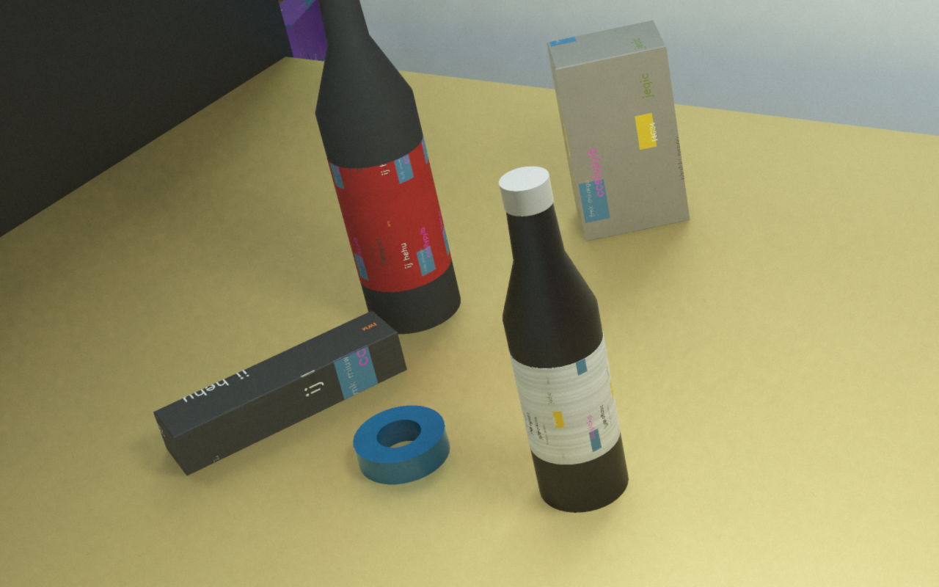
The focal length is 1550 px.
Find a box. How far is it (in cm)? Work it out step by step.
Pixel: (279, 392)
Endpoints: (166, 445), (398, 334)
Span in pixels = √((398 - 166)² + (445 - 334)²) = 257 px
Actual span ≈ 19.0 cm
Distance = focal length × actual span / span in pixels = 1550 × 19.0 / 257 = 114.6 cm
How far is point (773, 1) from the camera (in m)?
1.491
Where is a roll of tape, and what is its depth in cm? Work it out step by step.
Pixel: (406, 456)
Endpoints: (356, 456), (447, 433)
Span in pixels = √((447 - 356)² + (456 - 433)²) = 94 px
Actual span ≈ 6.5 cm
Distance = focal length × actual span / span in pixels = 1550 × 6.5 / 94 = 107.2 cm
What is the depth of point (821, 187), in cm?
130.2
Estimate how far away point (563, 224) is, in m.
1.335
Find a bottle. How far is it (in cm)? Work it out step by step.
Pixel: (558, 356)
Endpoints: (508, 348), (602, 330)
Span in pixels = √((602 - 508)² + (348 - 330)²) = 96 px
Actual span ≈ 5.9 cm
Distance = focal length × actual span / span in pixels = 1550 × 5.9 / 96 = 95.3 cm
